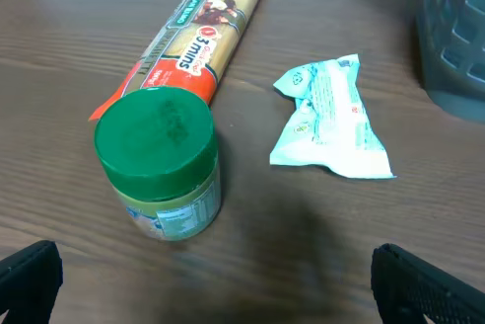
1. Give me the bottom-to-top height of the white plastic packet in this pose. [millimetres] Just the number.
47
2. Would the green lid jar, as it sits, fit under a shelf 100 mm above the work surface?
Yes.
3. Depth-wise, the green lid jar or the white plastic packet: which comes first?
green lid jar
